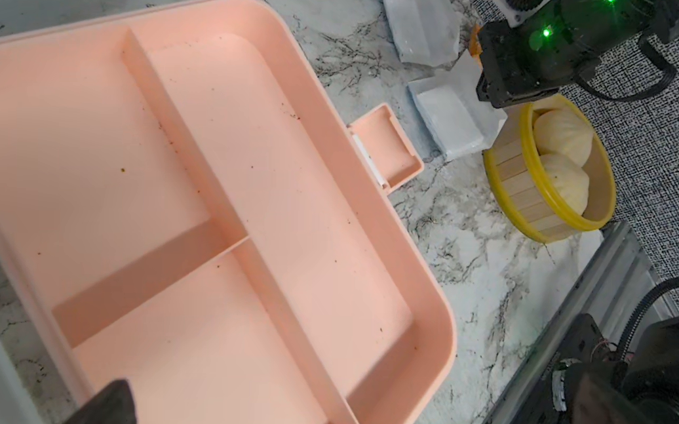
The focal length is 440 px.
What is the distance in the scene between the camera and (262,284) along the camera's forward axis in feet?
0.666

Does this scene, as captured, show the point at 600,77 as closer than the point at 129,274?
No

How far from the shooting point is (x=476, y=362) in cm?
42.0

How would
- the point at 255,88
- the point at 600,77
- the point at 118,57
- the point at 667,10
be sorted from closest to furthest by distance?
1. the point at 118,57
2. the point at 255,88
3. the point at 667,10
4. the point at 600,77

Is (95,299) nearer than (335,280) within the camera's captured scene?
Yes

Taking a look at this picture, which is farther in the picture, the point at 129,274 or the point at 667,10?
the point at 667,10

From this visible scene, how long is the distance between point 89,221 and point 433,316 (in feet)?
0.562

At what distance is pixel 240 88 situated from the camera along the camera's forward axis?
22.4cm

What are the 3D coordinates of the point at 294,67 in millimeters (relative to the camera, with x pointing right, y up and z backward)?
(-24, 73, -229)

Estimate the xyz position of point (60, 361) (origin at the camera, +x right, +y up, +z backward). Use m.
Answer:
(-0.089, -0.044, -0.149)

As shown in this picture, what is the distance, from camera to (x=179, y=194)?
19.8 cm

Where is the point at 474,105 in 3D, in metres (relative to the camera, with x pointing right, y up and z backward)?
(0.156, 0.117, -0.494)

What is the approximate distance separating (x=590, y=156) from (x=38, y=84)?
0.556 metres

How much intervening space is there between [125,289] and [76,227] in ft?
0.097

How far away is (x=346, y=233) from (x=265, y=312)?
0.058 meters

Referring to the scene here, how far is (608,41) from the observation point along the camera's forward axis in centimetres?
28.0

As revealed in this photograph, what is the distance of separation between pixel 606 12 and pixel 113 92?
0.958 ft

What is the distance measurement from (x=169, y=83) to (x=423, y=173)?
0.974 feet

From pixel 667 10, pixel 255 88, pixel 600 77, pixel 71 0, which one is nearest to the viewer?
pixel 255 88

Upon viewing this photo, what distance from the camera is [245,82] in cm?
22.6

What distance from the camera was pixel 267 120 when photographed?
22.8 cm

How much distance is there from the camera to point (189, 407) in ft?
0.602

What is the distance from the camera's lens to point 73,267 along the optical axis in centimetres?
17.0
